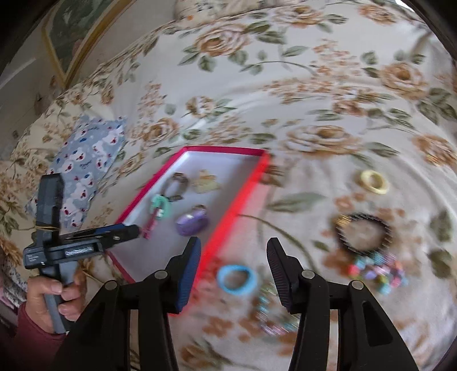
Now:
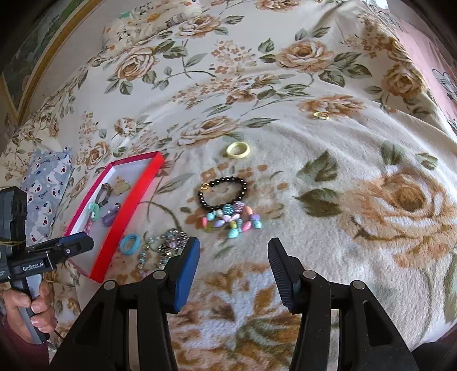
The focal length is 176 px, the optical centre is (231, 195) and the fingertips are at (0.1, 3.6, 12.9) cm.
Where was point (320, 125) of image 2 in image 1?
[435, 173]
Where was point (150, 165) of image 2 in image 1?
[256, 167]
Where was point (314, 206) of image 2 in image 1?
[438, 267]
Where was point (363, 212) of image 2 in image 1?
out of view
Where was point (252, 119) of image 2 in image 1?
[374, 143]
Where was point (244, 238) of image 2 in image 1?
[391, 294]
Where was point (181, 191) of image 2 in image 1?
[310, 218]
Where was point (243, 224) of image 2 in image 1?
[392, 280]
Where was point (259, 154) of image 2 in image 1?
[395, 193]
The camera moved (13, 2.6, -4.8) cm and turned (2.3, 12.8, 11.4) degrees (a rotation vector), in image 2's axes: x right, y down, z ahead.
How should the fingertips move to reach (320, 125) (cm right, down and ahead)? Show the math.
Same point in image 1: (435, 173)
Lens distortion: too large to triangulate
Estimated depth ≈ 24.1 cm
Right of the camera ≈ 14.1 cm
Down from the camera ≈ -11.2 cm
From the fingertips = (right, down, depth) - fingertips = (14.1, -11.2, 24.1) - (0.1, 3.6, 12.9) = (14.0, -14.8, 11.2) cm
If I closed now, would that point be between the fingertips? no
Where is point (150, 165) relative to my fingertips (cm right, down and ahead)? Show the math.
Same point in image 1: (256, 167)
Lens distortion: too large to triangulate
Estimated depth ≈ 31.2 cm
Right of the camera ≈ -15.7 cm
Down from the camera ≈ -5.8 cm
From the fingertips = (right, down, depth) - fingertips = (-15.7, -5.8, 31.2) - (0.1, 3.6, 12.9) = (-15.8, -9.4, 18.3) cm
If I closed now, would that point be between the fingertips? no
